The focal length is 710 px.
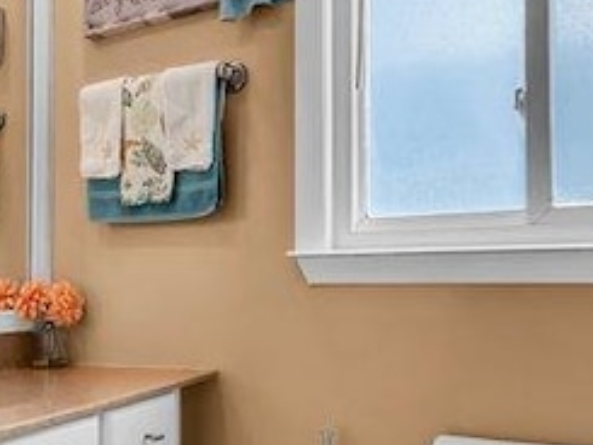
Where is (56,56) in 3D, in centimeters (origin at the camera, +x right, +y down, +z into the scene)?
(-73, -50, 209)

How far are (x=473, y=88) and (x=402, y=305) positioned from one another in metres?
0.53

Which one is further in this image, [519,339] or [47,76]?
[47,76]

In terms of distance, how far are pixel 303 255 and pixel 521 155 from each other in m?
0.52

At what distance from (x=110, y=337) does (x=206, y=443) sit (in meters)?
0.41

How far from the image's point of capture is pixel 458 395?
1.65m

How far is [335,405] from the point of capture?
68.4 inches

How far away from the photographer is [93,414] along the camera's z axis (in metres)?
1.39

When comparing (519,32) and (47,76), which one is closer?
(519,32)

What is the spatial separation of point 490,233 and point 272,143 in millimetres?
556

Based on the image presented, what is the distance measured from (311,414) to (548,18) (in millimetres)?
1039

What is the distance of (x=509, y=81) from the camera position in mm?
1760

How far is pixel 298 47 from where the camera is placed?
1814 millimetres

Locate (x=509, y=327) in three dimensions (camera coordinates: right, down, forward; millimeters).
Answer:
(443, 234, 1631)

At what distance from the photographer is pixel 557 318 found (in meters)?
1.60

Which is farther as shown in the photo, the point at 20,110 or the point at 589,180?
the point at 20,110

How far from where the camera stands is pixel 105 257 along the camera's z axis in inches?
78.3

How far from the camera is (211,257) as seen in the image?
6.13 feet

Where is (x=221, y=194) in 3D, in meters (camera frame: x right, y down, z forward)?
(-0.20, -0.07, 1.85)

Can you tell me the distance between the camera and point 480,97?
5.84 ft

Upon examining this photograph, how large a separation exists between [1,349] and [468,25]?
1.46 metres
